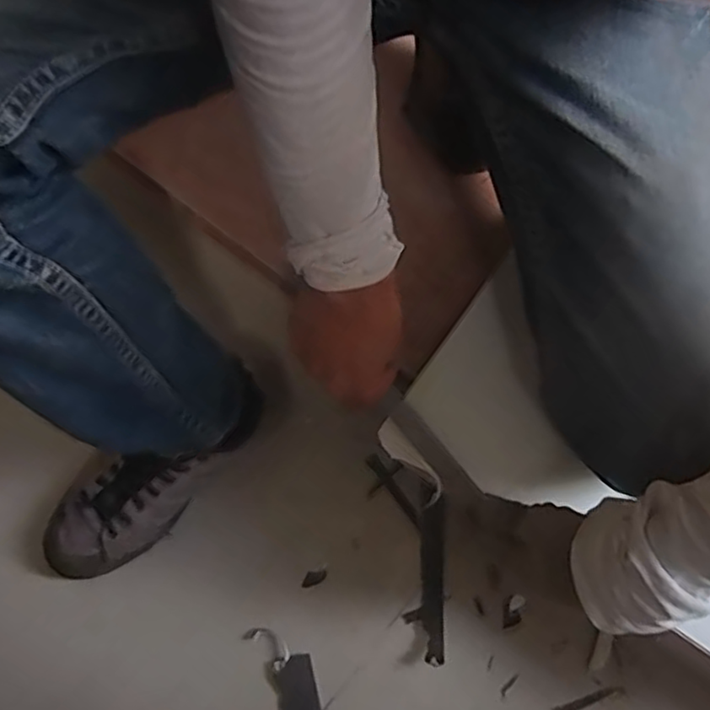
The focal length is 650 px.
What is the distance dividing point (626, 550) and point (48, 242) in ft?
1.204

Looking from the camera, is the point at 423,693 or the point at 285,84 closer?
the point at 285,84

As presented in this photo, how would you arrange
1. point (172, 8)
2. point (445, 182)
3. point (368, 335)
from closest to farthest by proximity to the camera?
point (172, 8) → point (368, 335) → point (445, 182)

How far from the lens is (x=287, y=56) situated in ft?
1.003

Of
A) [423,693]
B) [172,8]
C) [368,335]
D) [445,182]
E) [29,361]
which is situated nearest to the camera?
[172,8]

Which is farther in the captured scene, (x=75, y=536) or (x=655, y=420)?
(x=75, y=536)

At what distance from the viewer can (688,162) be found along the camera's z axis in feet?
1.262

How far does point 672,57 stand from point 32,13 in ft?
1.133

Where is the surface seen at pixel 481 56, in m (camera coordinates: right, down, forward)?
(0.077, -0.182, 0.394)

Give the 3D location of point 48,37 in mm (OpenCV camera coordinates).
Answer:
(-131, -135, 276)

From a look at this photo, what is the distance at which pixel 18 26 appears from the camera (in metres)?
0.262

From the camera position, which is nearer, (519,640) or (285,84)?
(285,84)

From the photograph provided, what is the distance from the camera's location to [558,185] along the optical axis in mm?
412

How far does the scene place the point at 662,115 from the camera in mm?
384

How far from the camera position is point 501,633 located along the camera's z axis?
0.604 meters

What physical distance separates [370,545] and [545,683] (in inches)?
7.85

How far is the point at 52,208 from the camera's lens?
0.337 metres

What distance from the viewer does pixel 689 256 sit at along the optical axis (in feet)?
1.296

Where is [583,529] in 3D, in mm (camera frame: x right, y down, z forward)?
(148, 113, 420)

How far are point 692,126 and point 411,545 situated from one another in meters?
0.434

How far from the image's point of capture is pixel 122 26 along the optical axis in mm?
303

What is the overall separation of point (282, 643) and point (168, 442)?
0.222 metres

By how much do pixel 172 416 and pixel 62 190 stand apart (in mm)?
221
